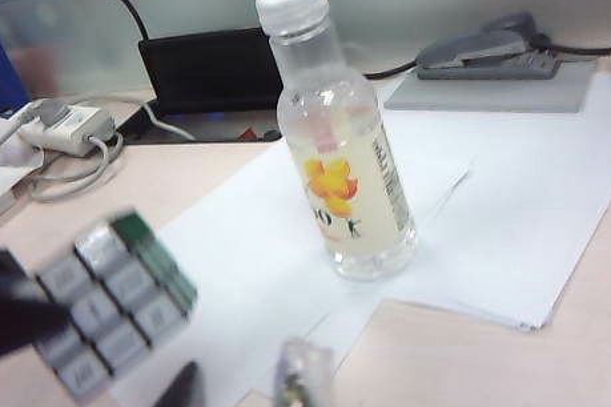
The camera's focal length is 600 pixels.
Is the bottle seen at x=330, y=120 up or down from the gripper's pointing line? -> down
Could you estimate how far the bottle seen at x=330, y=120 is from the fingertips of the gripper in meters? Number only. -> 0.27
